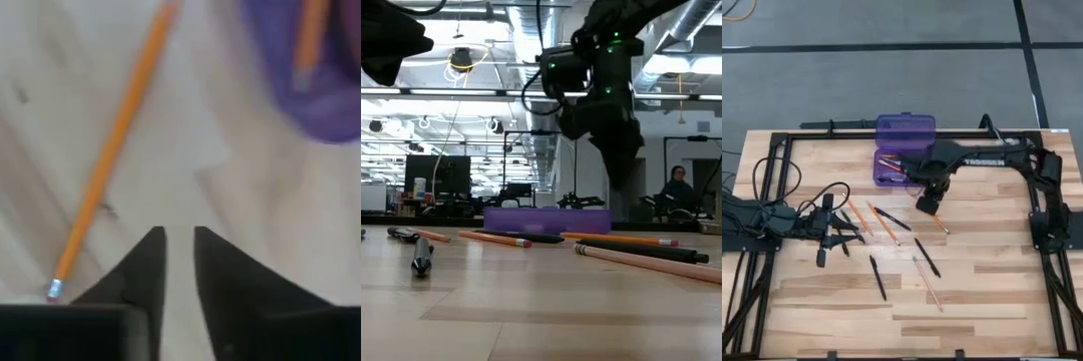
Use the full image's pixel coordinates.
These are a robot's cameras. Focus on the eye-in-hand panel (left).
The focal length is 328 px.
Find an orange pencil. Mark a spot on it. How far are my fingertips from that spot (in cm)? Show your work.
Where the fingertips would meet: pixel (181, 239), depth ≈ 10.9 cm
Orange pencil: pixel (311, 36), depth ≈ 14.5 cm
Ahead = object depth - fingertip depth = 14.5 - 10.9 = 3.6 cm
Right of the fingertips ≈ 6.2 cm
Down from the fingertips ≈ -8.4 cm
Straight-line distance = sqrt(ahead^2 + right^2 + down^2) = sqrt(3.6^2 + 6.2^2 + (-8.4)^2) = 11.0 cm
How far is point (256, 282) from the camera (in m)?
0.068
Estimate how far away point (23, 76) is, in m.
0.157
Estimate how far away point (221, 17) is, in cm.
14.7
